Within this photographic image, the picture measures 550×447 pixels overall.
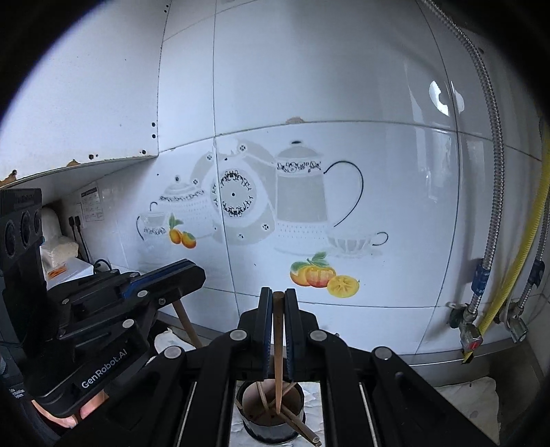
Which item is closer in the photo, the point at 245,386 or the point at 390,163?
the point at 390,163

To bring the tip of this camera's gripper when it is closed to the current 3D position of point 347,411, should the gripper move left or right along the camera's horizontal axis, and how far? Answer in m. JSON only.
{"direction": "right", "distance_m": 0.018}

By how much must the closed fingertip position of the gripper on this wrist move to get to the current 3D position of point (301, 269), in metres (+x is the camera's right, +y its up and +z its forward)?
(0.035, -0.008, 0.165)

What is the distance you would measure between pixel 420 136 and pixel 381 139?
0.177ft

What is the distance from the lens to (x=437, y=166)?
0.633ft

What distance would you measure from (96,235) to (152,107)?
46.4cm

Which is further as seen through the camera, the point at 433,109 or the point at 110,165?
the point at 110,165

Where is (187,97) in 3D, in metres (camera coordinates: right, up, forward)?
(-0.141, 0.223, 0.261)

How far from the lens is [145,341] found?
82mm

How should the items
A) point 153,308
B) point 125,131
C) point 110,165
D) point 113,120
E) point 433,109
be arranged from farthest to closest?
point 110,165 → point 125,131 → point 113,120 → point 433,109 → point 153,308

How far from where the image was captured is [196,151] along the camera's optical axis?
0.286m

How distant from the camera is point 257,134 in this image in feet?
0.828

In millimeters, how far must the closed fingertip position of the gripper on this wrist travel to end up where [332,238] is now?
159

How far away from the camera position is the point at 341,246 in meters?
0.266

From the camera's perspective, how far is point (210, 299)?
375 mm

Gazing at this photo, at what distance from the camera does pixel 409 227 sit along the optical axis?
0.229m

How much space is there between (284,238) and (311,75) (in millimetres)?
223

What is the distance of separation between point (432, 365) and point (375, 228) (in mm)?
283

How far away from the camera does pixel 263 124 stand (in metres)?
0.246

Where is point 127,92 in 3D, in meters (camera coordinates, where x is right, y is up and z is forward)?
(-0.237, 0.231, 0.211)

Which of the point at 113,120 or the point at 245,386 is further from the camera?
the point at 245,386

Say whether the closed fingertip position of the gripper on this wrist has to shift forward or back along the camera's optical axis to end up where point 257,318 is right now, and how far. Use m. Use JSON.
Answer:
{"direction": "back", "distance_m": 0.042}

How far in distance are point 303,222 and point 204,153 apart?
0.177 m

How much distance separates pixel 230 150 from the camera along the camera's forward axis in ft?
0.887

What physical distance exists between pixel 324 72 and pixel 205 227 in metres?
0.286

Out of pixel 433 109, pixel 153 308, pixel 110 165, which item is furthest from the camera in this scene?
pixel 110 165

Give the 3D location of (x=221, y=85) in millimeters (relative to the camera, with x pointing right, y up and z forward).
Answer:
(-79, 221, 241)
